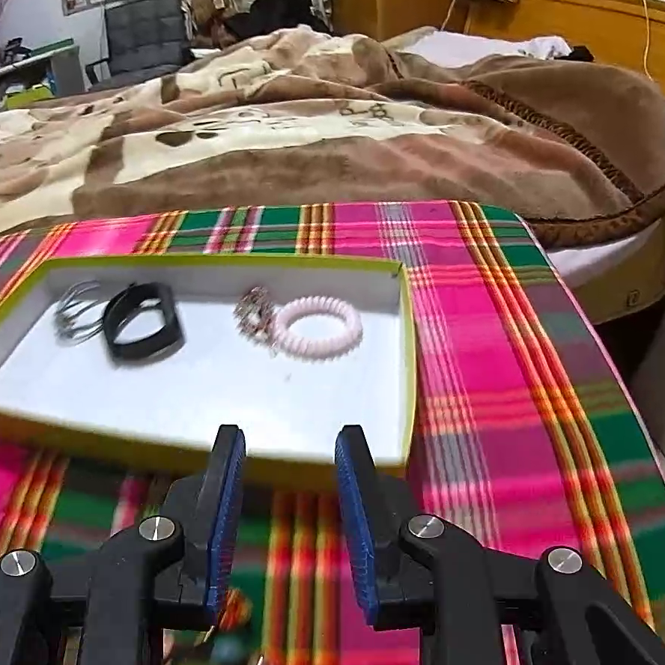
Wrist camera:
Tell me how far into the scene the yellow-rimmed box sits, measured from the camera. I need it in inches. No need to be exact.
11
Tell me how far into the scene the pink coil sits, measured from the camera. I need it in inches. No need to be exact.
11
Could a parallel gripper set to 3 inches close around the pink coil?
yep
